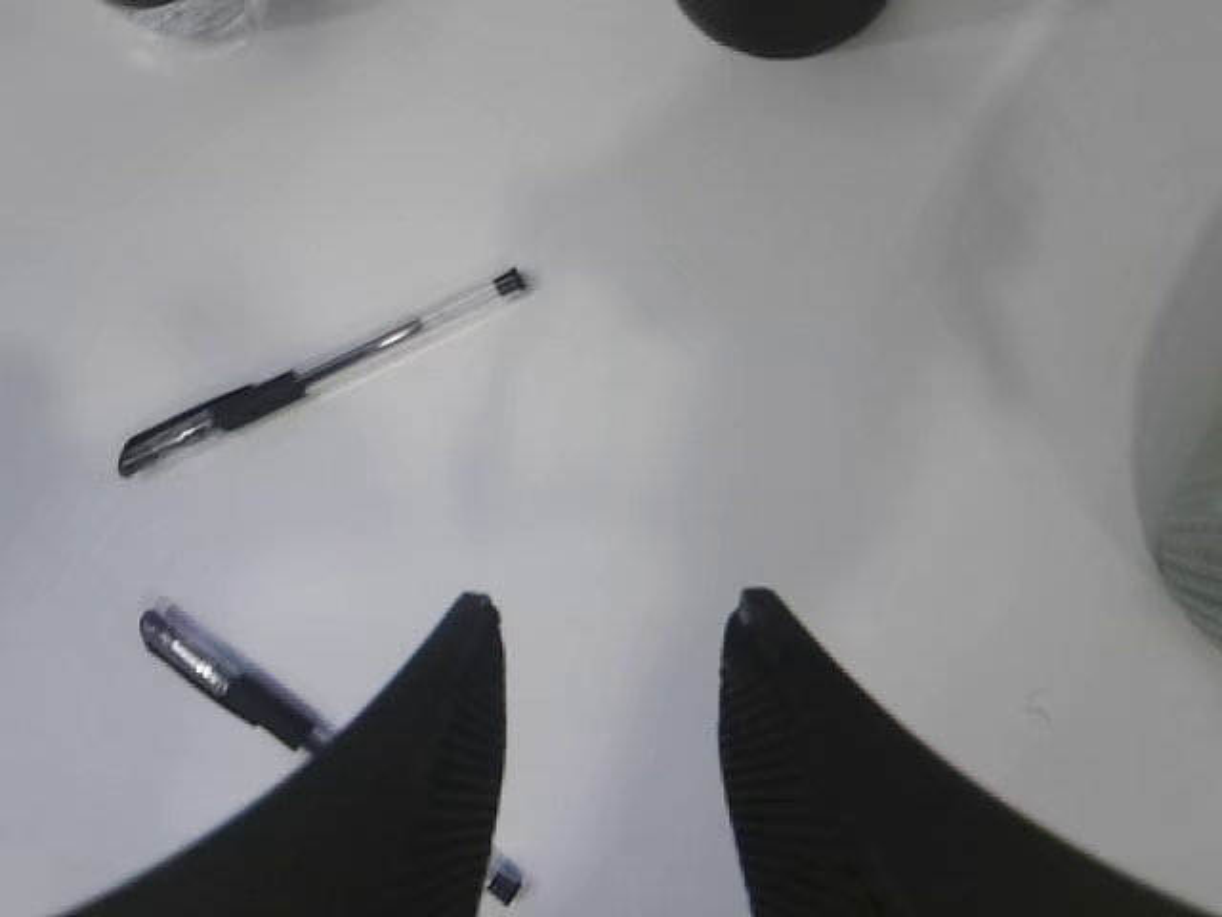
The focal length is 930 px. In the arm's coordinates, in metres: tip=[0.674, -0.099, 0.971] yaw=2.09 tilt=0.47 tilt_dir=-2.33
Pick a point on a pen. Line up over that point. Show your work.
Pen: at (243, 405)
Where the gripper would land: (675, 516)
Offset right in the image ≈ -0.144 m
Offset up in the image ≈ 0.036 m
Image right, in the arm's axes = (cos(yaw), sin(yaw)) = (cos(2.09), sin(2.09)) = (-0.496, 0.868)
Image up, in the arm's axes = (-sin(yaw), cos(yaw)) = (-0.868, -0.496)
Move = offset right * image right + offset up * image up = -0.144 * (-0.496, 0.868) + 0.036 * (-0.868, -0.496) = (0.040, -0.143) m
New position = tip + move = (0.674, -0.099) + (0.040, -0.143) = (0.714, -0.242) m
Distance to move = sqrt(0.040^2 + (-0.143)^2) = 0.148 m
Lined up already (within 0.02 m)? 0.148 >= 0.02, so no
